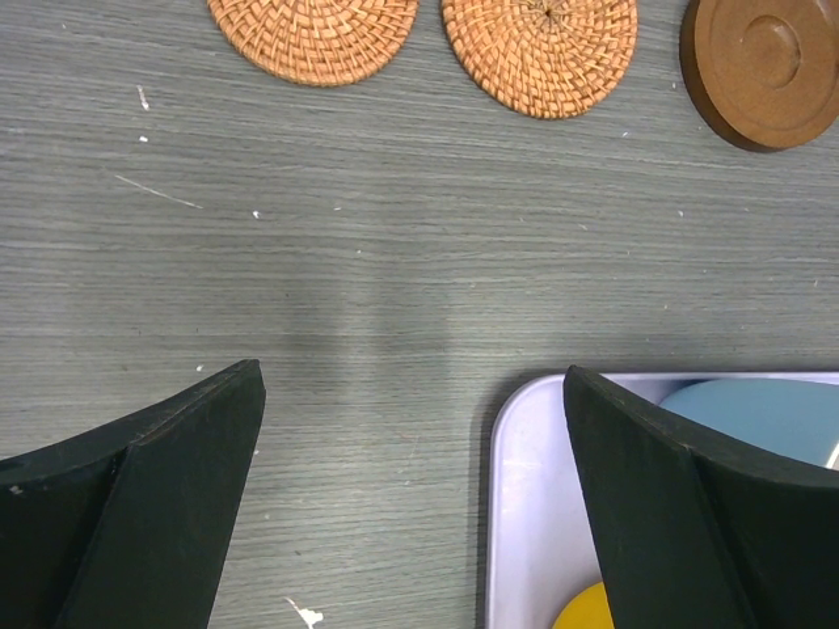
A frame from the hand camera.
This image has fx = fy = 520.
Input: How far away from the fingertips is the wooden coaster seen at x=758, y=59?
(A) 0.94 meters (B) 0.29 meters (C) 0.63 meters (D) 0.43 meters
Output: (B) 0.29 meters
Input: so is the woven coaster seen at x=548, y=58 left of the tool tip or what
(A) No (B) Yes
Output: (A) No
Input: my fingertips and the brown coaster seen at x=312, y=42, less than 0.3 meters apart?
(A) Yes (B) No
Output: (A) Yes
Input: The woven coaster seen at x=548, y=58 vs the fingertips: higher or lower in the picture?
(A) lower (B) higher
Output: (B) higher
